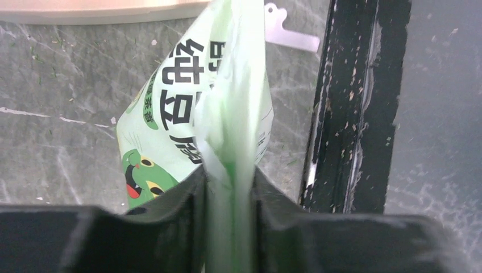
In which direction, right or left, would the bag at [160, 152] travel across the frame if it were brought toward the middle? right
Reading the photo left to right like a line of English text, do you come to the bag at [160, 152] before or after the photo's centre? before
